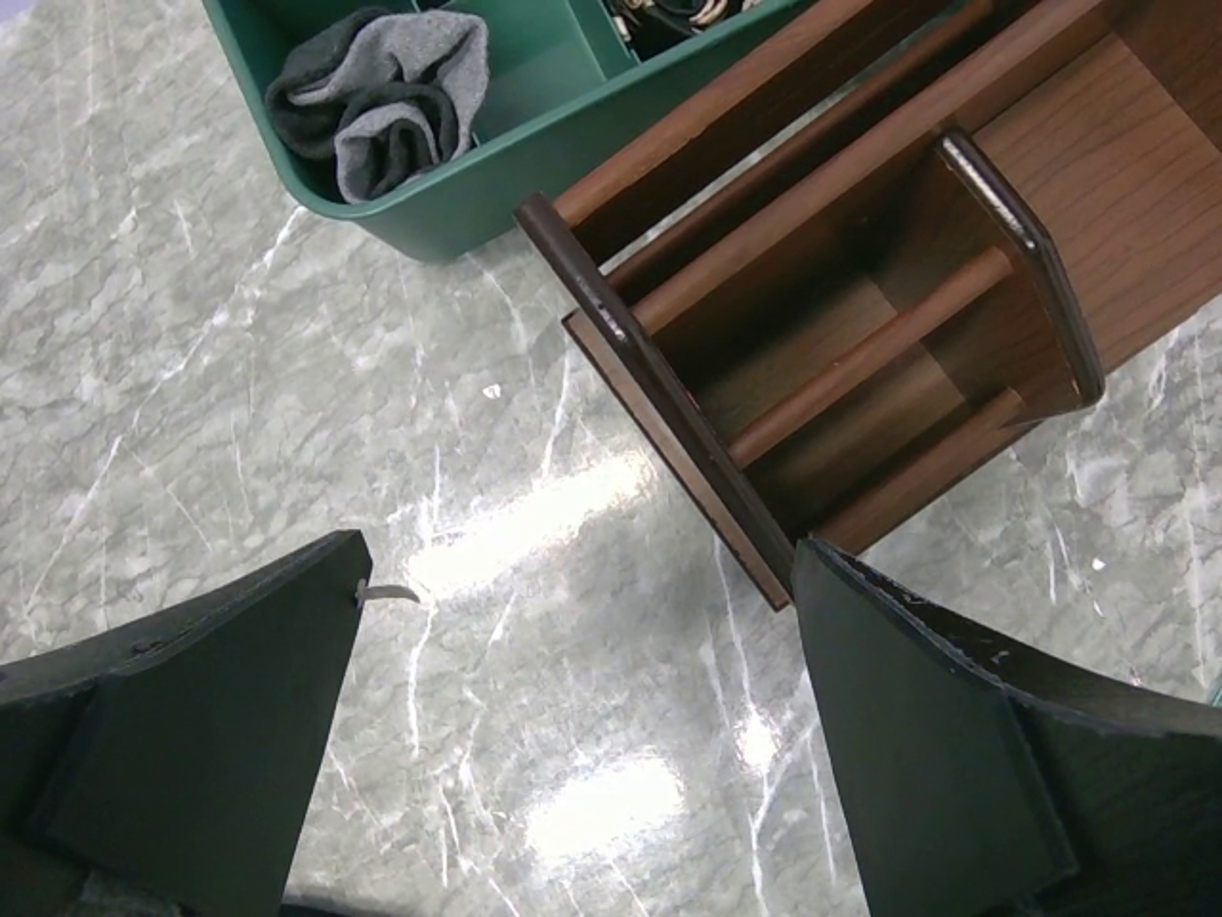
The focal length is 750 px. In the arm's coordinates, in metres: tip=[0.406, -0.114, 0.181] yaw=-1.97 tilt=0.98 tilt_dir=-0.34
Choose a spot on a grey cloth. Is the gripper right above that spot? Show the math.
Grey cloth: at (384, 90)
Going straight down, the gripper lands at: (635, 543)
Gap right in the image ≈ -0.081 m
Gap up in the image ≈ 0.153 m
Image right, in the arm's axes = (cos(yaw), sin(yaw)) = (cos(-1.97), sin(-1.97)) = (-0.389, -0.921)
Image up, in the arm's axes = (-sin(yaw), cos(yaw)) = (0.921, -0.389)
Move = gap right · image right + gap up · image up = -0.081 · (-0.389, -0.921) + 0.153 · (0.921, -0.389) = (0.172, 0.015) m
Goal = tip + move = (0.406, -0.114) + (0.172, 0.015) = (0.578, -0.099) m
Length of the move = √(0.172² + 0.015²) = 0.173 m
Lined up (within 0.02 m)? 0.173 ≥ 0.02, so no
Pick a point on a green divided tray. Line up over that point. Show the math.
Green divided tray: at (554, 115)
Going straight down, the gripper lands at: (635, 543)
Gap right in the image ≈ -0.021 m
Gap up in the image ≈ 0.138 m
Image right, in the arm's axes = (cos(yaw), sin(yaw)) = (cos(-1.97), sin(-1.97)) = (-0.389, -0.921)
Image up, in the arm's axes = (-sin(yaw), cos(yaw)) = (0.921, -0.389)
Move = gap right · image right + gap up · image up = -0.021 · (-0.389, -0.921) + 0.138 · (0.921, -0.389) = (0.135, -0.034) m
Goal = tip + move = (0.406, -0.114) + (0.135, -0.034) = (0.541, -0.148) m
Length of the move = √(0.135² + (-0.034)²) = 0.139 m
Already lined up (within 0.02 m)? 0.139 ≥ 0.02, so no
